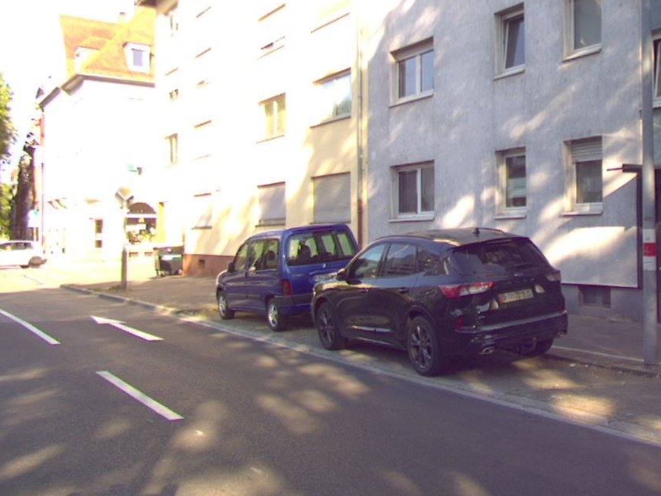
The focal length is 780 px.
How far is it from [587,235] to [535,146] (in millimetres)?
2116

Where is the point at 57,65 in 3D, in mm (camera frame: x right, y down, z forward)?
(-19681, -13169, 61463)

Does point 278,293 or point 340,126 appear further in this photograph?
point 340,126

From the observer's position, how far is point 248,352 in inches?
469

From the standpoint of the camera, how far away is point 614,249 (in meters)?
12.5

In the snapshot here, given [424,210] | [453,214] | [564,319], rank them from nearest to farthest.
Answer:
1. [564,319]
2. [453,214]
3. [424,210]

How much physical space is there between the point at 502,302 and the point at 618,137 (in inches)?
207

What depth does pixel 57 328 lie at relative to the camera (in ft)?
49.2

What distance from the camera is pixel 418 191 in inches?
718

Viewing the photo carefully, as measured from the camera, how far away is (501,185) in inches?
606

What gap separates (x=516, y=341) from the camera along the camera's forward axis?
8.58 m

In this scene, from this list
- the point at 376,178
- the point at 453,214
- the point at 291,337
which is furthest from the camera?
the point at 376,178

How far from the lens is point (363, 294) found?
33.7 feet

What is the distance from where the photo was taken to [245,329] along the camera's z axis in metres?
14.9

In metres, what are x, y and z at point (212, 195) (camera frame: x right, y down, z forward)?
(-4.32, -1.95, 30.75)

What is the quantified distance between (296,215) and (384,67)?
6.34 m

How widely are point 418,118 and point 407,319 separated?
9.37 metres

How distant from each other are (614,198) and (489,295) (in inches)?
196

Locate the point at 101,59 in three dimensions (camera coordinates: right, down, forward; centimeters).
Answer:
(-1441, -1184, 5326)

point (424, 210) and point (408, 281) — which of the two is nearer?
point (408, 281)

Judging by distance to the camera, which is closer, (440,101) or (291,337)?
(291,337)

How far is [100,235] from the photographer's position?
5277 centimetres

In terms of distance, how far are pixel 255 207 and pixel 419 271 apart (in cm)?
1817
